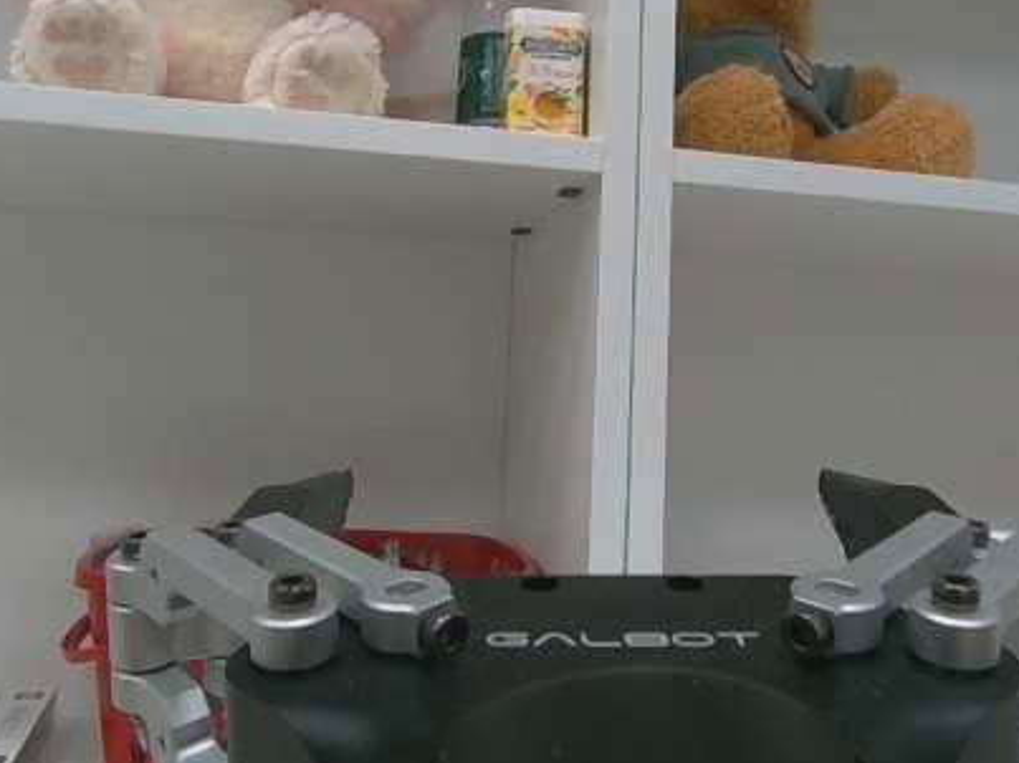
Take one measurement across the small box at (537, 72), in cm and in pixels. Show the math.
Physical size ≈ 4.2 cm
Opposite edges: (509, 72), (585, 72)
Size in pixels = 585 − 509 = 76 px
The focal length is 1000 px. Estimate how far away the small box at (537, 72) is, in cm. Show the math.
Depth = focal length × physical size / size in pixels = 1000 × 4.2 / 76 = 55.3 cm
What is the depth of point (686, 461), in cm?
74.6
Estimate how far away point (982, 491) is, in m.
0.80
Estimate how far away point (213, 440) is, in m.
0.68
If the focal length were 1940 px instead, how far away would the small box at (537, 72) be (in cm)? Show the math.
Depth = focal length × physical size / size in pixels = 1940 × 4.2 / 76 = 107.2 cm
